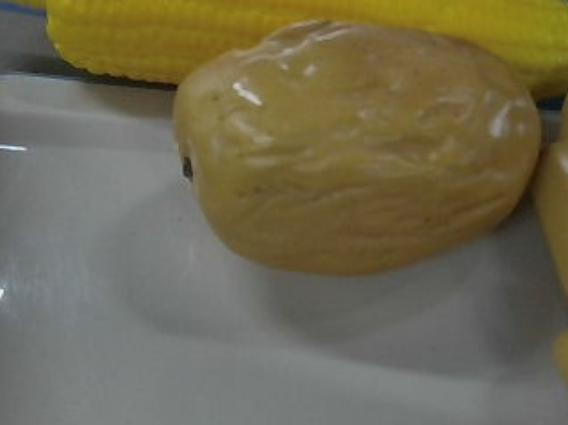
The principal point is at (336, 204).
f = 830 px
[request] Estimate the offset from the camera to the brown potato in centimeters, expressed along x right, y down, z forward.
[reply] 0.2, -1.3, 18.7
